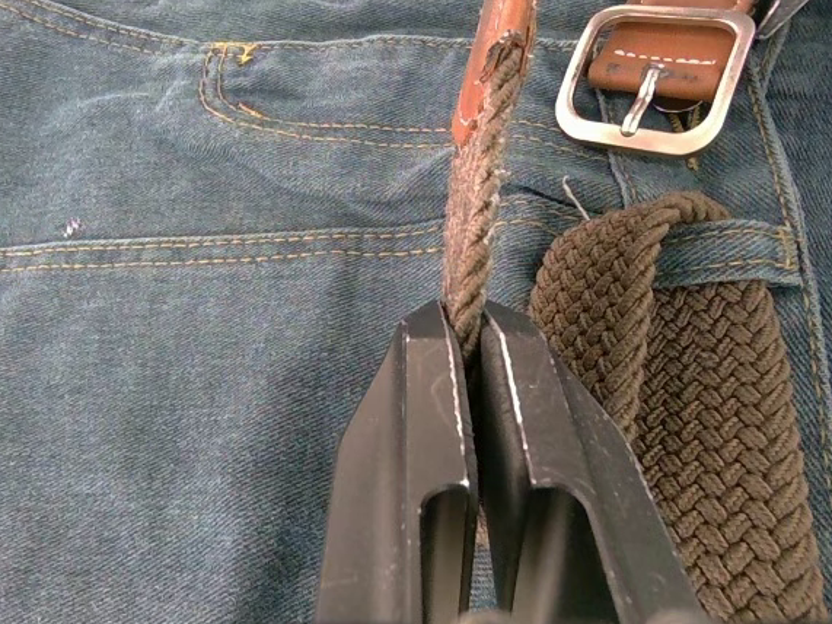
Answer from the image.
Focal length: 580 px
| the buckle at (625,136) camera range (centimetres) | 14.2 |
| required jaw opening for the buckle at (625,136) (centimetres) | 4.2 |
